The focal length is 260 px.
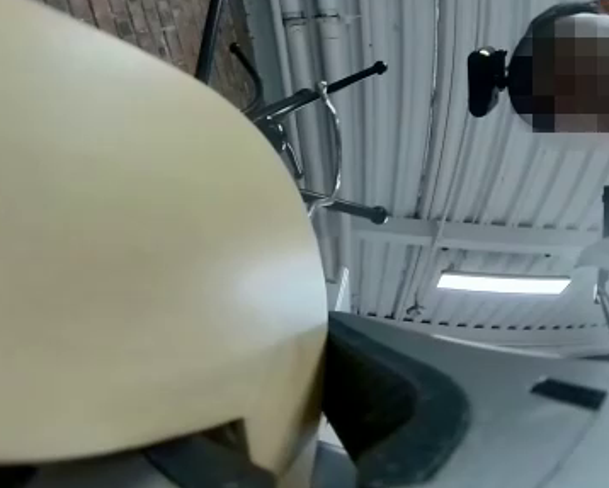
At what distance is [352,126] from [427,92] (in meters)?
0.556

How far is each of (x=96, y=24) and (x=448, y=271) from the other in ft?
8.149

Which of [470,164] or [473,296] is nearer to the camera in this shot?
[470,164]

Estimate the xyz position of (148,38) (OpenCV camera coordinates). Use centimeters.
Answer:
(-48.3, -60.7, 54.1)

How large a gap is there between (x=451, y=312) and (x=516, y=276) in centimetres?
135.7

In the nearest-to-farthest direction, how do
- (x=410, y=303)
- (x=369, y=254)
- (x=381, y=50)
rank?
(x=381, y=50), (x=369, y=254), (x=410, y=303)

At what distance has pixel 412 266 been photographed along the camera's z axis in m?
2.615

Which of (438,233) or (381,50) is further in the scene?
(438,233)

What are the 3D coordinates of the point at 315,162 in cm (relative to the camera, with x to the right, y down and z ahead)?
(7.0, -48.9, 148.9)

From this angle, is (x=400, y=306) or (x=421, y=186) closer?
(x=421, y=186)

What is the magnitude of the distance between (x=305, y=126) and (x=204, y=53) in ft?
3.999

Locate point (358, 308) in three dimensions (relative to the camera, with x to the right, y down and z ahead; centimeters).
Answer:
(72.0, 88.7, 352.1)

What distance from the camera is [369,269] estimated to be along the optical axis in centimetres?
283.2

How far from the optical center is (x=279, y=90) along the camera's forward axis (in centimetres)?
127.5

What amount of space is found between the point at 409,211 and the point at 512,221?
91.0cm

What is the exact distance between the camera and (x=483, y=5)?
847mm

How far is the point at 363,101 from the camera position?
1.504 meters

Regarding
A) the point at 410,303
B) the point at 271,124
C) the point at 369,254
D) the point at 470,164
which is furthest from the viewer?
the point at 410,303

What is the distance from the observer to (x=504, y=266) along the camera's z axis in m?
2.265

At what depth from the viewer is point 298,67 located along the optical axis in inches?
41.49

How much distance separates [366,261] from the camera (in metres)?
2.733

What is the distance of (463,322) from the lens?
3231 mm

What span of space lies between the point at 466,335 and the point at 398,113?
3.163 metres
